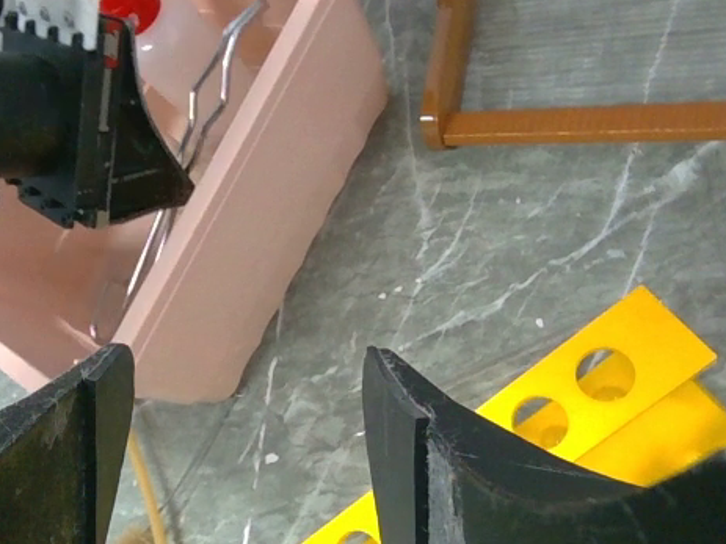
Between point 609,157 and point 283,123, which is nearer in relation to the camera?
point 283,123

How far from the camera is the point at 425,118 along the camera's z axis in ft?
1.345

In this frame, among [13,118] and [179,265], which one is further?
[179,265]

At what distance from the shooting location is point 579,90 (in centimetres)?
42.5

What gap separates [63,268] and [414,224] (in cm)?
26.5

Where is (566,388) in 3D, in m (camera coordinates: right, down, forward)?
(0.080, 0.047, 0.285)

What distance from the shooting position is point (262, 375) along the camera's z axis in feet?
1.436

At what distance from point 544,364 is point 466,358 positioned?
107mm

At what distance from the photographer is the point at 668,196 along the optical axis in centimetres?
38.8

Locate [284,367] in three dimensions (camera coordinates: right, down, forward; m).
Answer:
(-0.051, 0.061, 0.434)

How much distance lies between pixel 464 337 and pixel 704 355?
0.480ft

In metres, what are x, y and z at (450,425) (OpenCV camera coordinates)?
(0.012, 0.022, 0.098)

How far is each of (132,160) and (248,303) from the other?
0.369 ft

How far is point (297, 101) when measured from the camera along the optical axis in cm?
35.5

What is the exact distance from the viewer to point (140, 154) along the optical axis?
342 mm

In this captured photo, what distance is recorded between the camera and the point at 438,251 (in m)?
0.423

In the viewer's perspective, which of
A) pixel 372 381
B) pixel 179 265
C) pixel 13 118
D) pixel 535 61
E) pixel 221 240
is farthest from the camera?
pixel 535 61

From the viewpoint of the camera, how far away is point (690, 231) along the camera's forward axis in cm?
37.8

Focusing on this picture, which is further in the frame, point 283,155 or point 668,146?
point 668,146

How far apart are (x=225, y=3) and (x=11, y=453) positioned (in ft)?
1.458

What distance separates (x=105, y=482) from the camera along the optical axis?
0.391ft

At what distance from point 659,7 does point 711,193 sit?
0.403 ft

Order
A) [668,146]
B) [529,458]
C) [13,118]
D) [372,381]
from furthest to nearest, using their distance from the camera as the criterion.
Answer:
[668,146], [13,118], [372,381], [529,458]
